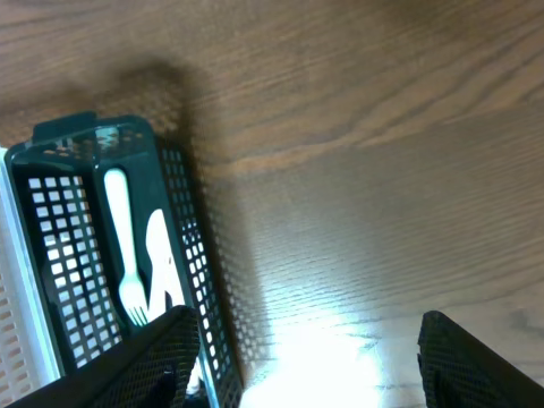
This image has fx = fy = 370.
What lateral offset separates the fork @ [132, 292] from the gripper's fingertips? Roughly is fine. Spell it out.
left: one hundred seventy-two millimetres
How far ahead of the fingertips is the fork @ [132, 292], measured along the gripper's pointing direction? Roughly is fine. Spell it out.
two hundred sixteen millimetres
